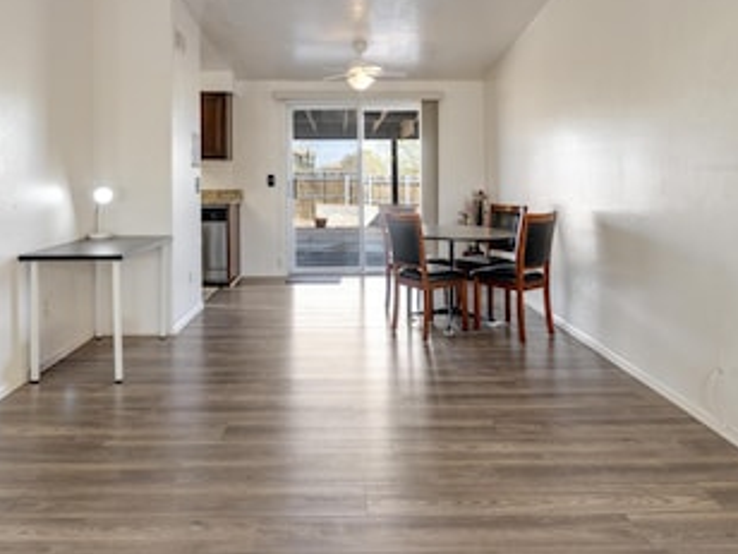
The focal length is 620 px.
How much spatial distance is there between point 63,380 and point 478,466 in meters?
2.33

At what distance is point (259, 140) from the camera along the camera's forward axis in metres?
7.41

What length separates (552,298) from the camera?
500cm

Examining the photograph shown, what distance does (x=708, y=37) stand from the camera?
2.65 meters

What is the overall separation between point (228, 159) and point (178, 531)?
5.84 metres

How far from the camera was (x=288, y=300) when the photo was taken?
19.4 ft

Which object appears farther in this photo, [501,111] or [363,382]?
[501,111]

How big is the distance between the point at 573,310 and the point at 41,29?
3.91 m

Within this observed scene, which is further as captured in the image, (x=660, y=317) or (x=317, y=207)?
(x=317, y=207)

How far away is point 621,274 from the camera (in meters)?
3.69

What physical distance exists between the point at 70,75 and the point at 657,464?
12.6 feet

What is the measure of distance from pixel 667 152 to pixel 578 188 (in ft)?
4.25

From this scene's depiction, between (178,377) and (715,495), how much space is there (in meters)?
2.57

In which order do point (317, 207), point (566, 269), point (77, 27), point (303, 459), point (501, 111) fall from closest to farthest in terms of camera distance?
point (303, 459), point (77, 27), point (566, 269), point (501, 111), point (317, 207)

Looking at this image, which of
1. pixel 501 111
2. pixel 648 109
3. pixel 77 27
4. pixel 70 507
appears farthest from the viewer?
pixel 501 111

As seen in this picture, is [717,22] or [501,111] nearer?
[717,22]

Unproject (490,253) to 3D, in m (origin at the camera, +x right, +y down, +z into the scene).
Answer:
(1.06, -0.23, 5.52)

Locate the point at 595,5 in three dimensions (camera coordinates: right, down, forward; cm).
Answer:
(143, -173, 384)

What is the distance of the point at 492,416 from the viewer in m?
2.93

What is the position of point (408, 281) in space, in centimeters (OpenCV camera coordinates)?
(29, 2, 461)

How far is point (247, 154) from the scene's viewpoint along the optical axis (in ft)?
24.4

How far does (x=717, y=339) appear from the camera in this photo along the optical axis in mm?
2742

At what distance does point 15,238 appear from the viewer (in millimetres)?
3174
